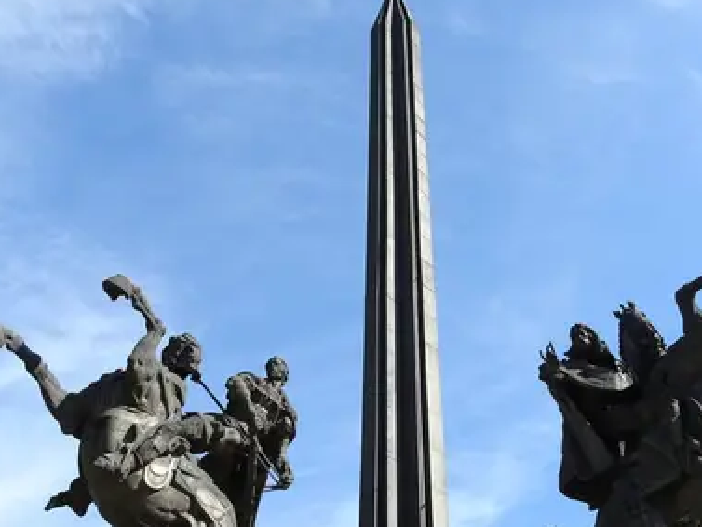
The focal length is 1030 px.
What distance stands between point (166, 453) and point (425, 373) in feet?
10.3

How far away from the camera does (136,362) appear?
29.6 ft

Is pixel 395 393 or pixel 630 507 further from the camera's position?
pixel 395 393

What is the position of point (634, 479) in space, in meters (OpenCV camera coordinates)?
(2.38, 1.82, 8.46)

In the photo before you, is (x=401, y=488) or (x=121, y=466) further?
(x=401, y=488)

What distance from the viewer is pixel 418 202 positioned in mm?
12543

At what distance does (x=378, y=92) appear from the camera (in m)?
14.0

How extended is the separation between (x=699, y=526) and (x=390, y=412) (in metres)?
3.30

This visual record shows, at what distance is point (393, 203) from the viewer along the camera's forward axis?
1253 cm

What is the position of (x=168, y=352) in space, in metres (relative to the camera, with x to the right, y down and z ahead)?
(-1.74, 0.85, 9.86)

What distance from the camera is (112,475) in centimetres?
839

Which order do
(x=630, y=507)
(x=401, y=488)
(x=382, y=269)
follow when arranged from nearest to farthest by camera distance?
1. (x=630, y=507)
2. (x=401, y=488)
3. (x=382, y=269)

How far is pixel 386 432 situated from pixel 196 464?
199 cm

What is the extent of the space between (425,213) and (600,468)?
4538 millimetres

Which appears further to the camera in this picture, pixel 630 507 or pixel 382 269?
pixel 382 269

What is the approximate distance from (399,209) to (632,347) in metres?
4.01

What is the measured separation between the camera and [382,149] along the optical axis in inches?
519

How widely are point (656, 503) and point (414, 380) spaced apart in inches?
121

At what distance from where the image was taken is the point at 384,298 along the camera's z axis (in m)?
11.5

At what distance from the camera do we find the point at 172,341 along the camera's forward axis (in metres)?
9.97

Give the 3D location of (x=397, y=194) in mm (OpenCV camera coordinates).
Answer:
(575, -847, 12663)

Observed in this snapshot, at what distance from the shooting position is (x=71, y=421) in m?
9.11

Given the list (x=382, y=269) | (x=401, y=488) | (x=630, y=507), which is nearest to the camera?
(x=630, y=507)
